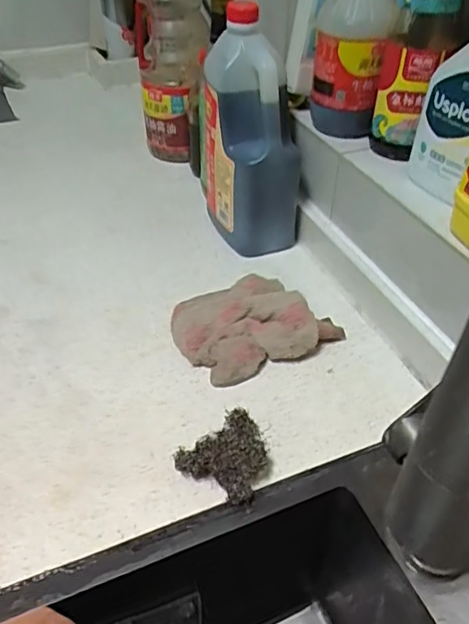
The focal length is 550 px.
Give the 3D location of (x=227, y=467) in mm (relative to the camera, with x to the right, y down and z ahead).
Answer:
(-5, 122, 430)

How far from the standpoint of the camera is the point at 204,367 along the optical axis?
530mm

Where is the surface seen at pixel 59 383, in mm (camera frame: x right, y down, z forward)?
(-163, 66, 515)

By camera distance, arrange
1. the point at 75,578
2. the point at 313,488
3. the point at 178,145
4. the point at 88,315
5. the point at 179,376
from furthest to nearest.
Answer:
1. the point at 178,145
2. the point at 88,315
3. the point at 179,376
4. the point at 313,488
5. the point at 75,578

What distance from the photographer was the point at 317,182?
64.9 cm

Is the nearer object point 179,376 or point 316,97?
point 179,376

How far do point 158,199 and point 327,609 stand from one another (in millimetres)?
578

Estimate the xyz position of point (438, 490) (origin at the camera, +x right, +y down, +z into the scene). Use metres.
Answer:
(0.041, 0.036, 0.110)

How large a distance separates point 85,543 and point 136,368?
6.61 inches

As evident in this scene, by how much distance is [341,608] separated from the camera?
0.559 m

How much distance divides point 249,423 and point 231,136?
31.6 centimetres

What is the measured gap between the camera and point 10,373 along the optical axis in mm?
525

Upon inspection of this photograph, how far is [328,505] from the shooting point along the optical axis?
45.0 cm

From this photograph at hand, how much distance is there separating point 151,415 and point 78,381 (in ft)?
0.267

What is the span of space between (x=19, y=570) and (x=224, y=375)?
9.05 inches

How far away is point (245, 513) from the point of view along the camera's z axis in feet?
1.405

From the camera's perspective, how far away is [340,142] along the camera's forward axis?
63.0cm

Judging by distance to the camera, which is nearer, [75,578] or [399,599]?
[75,578]

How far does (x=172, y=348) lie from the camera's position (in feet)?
1.795

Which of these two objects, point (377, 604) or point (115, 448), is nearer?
point (115, 448)

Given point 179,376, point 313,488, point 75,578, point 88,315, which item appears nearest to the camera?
point 75,578

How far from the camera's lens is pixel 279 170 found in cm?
61.5

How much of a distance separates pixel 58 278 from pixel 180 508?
12.45 inches
